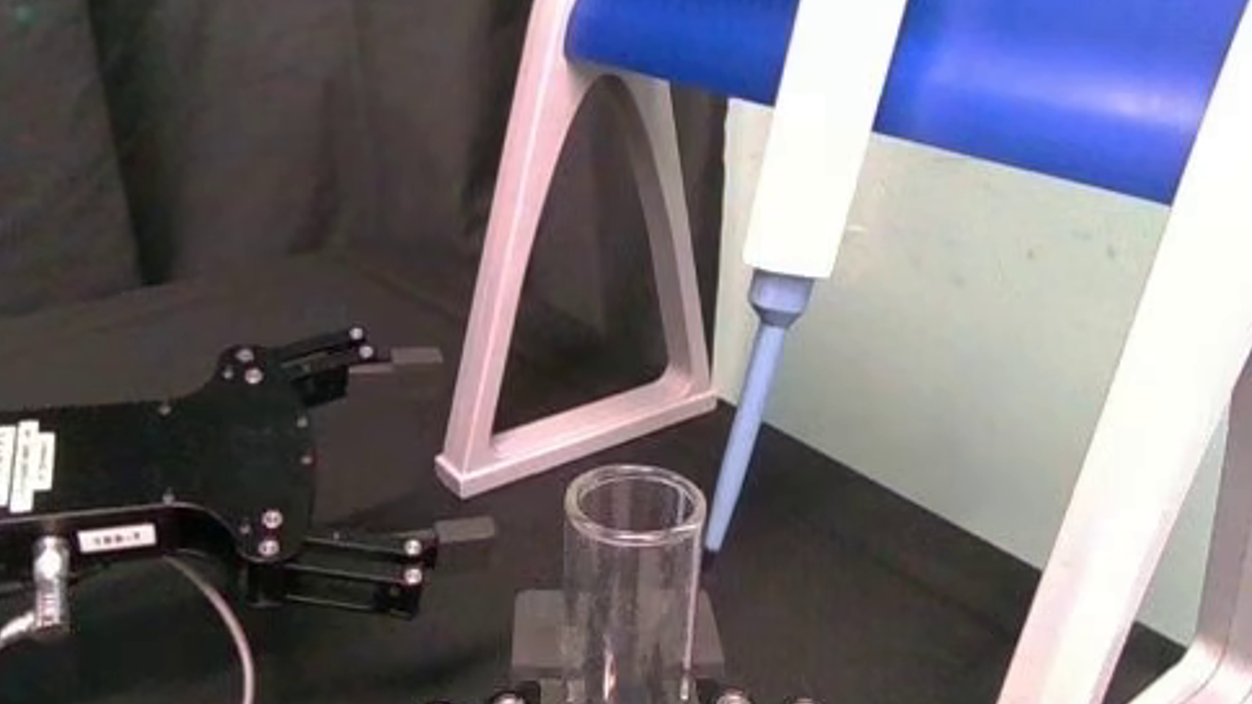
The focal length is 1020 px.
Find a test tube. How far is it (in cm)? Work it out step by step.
Pixel: (629, 516)
Edge pixels: (562, 645), (688, 649)
Apparent span = √((688 − 562)² + (649 − 645)²) = 126 px
Real span ≈ 1.7 cm
Distance from the camera = focal length × real span / apparent span = 1020 × 1.7 / 126 = 13.8 cm
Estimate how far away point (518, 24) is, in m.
0.778
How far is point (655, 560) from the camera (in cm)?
13.1
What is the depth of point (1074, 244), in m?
0.691
